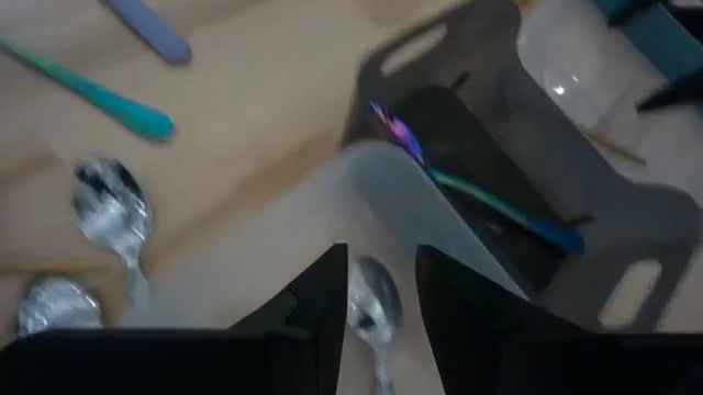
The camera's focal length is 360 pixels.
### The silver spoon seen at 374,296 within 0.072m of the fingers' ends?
No

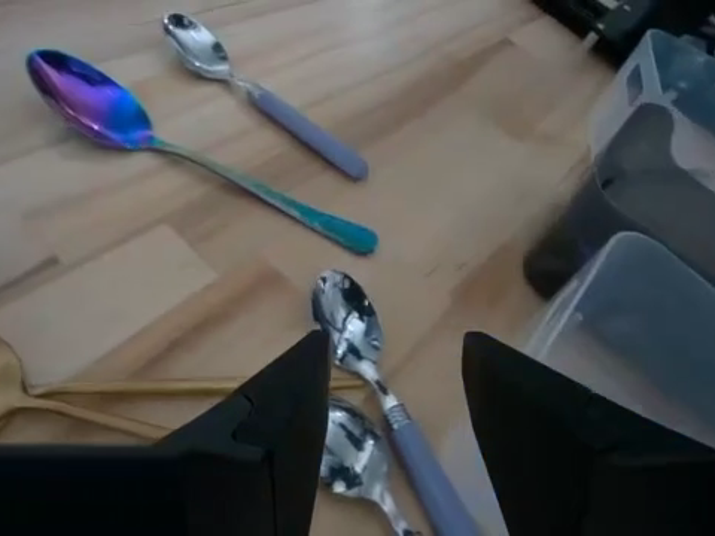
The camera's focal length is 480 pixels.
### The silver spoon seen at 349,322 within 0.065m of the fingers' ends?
No

